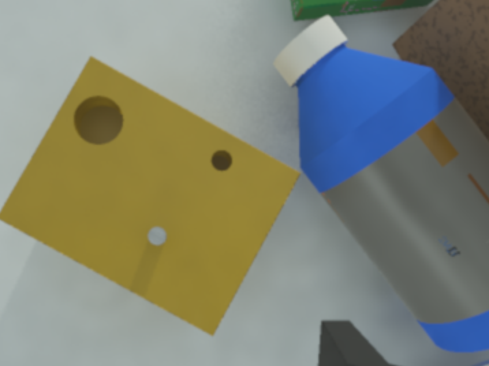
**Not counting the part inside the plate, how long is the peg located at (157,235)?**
1.2 cm.

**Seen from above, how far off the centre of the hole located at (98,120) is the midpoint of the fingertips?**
7.8 cm.

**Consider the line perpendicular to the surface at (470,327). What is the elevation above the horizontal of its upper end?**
38 deg.

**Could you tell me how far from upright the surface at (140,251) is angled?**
90 deg.

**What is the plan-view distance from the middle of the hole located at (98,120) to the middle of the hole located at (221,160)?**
4.8 cm.

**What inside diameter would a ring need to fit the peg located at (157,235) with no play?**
0.6 cm.

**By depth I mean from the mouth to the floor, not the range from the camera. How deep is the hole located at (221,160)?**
1.1 cm.

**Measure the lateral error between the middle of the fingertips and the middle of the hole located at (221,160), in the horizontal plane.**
6.9 cm.

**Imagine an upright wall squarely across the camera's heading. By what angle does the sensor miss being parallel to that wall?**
78 deg.

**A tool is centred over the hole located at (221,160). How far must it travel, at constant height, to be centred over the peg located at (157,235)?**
3.7 cm.

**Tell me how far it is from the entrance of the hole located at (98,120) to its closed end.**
1.2 cm.

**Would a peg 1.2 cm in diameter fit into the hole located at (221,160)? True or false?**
False.

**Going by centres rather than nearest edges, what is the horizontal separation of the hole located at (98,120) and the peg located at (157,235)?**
4.8 cm.

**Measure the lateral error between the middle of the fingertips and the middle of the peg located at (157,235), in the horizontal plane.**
3.5 cm.

